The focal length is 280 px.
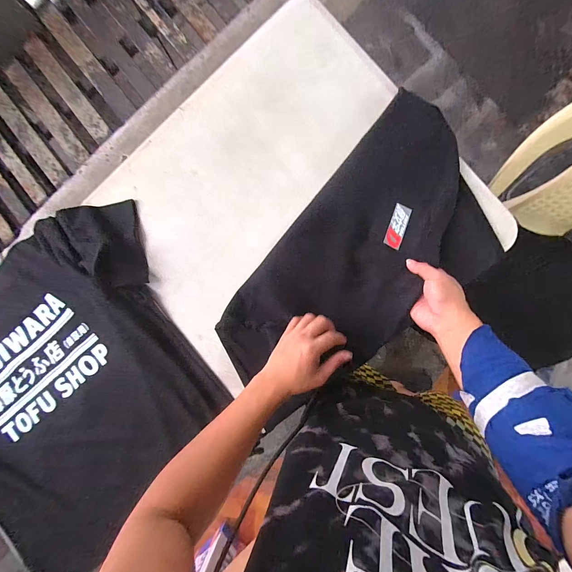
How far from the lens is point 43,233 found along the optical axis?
0.558 m

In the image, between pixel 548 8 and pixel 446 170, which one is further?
pixel 548 8

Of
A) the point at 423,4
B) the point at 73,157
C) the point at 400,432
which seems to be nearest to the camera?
the point at 400,432

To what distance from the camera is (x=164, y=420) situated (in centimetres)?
57.5

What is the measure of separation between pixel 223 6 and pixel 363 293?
5.452 ft

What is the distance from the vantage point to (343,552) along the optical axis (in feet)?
0.606

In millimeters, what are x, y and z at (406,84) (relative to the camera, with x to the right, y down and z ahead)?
(548, -922, 1267)

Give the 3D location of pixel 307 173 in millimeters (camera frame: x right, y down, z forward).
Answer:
(41, -217, 533)

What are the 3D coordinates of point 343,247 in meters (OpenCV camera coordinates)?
(0.103, -0.070, 0.500)

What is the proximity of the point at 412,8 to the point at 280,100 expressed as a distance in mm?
1256

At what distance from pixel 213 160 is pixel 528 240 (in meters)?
0.905

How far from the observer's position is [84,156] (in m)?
1.510

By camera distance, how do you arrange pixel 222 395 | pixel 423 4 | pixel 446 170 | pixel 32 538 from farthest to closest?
pixel 423 4 → pixel 32 538 → pixel 222 395 → pixel 446 170

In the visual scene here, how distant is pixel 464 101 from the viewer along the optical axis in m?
1.242

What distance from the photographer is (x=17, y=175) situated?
58.67 inches

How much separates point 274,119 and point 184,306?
0.411 meters

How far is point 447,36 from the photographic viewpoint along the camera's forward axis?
1290 mm

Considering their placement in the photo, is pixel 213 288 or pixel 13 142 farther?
pixel 13 142

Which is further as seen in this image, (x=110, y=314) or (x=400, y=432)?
(x=110, y=314)

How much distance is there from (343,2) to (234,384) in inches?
67.46

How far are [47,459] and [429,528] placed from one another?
819 millimetres

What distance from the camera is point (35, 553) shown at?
2.070 ft

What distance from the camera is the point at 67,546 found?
60.3 cm
